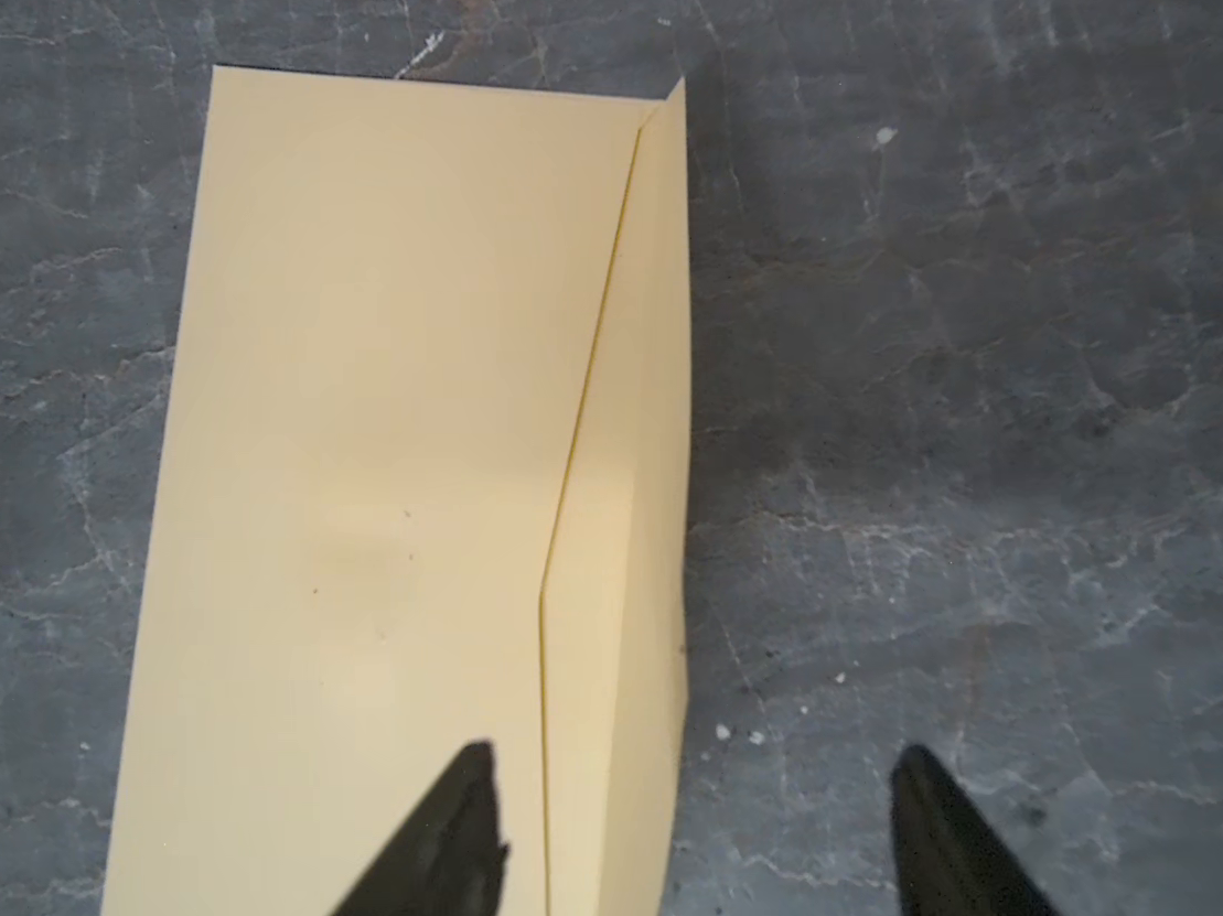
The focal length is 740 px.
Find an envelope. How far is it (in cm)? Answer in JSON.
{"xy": [416, 539], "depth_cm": 16.9}
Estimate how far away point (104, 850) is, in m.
0.166
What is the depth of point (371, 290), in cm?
17.4
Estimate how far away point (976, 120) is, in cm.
17.5
